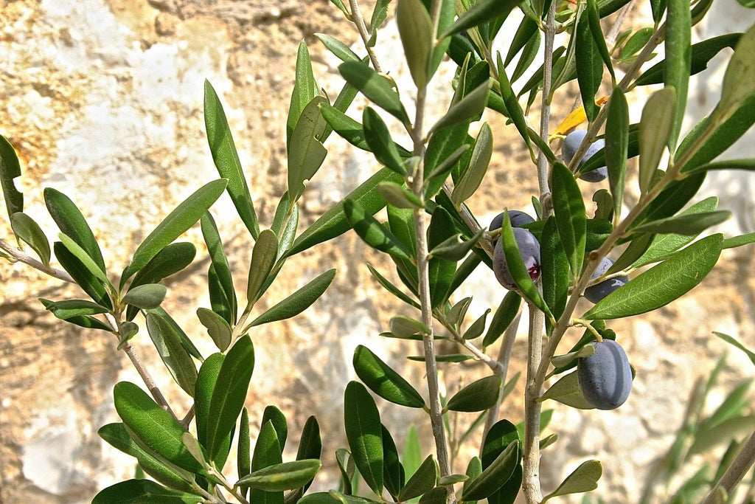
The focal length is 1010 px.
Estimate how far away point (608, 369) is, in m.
0.30
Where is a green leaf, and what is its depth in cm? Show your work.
Position in the image: (228, 159)
Edge pixels: (206, 80), (254, 237)
Apparent size = √((254 − 206)² + (237 − 80)²) = 164 px
Physical size ≈ 5.5 cm
Depth = focal length × physical size ÷ apparent size = 1010 × 5.5 ÷ 164 = 33.9 cm
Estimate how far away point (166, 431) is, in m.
0.30
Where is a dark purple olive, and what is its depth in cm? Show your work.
Position in the image: (604, 375)
Edge pixels: (604, 409), (605, 339)
Apparent size = √((605 − 604)² + (409 − 339)²) = 70 px
Physical size ≈ 2.1 cm
Depth = focal length × physical size ÷ apparent size = 1010 × 2.1 ÷ 70 = 30.3 cm
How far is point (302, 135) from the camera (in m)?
0.32
